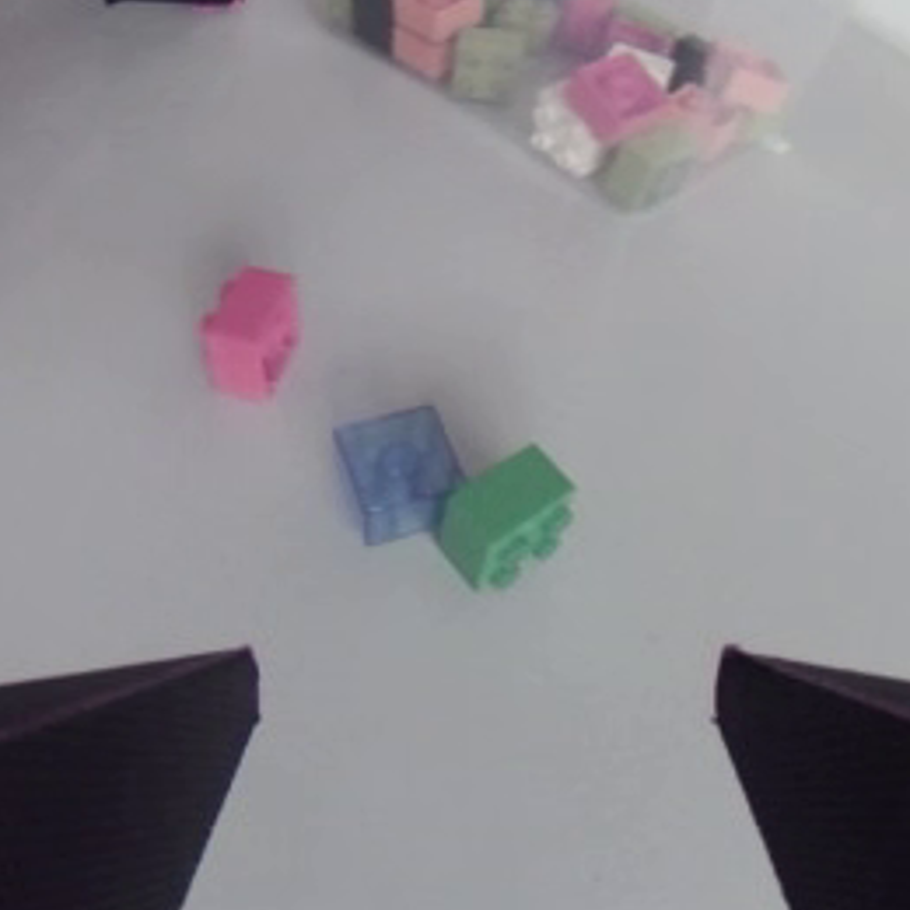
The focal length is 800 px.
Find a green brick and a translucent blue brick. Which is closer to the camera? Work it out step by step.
Green brick: at (649, 169), depth: about 30.9 cm
Translucent blue brick: at (400, 463), depth: about 22.9 cm
Comparison: 22.9 < 30.9
Answer: translucent blue brick
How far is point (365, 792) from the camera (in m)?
0.199
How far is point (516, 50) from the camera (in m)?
0.311
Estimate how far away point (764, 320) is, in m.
0.315
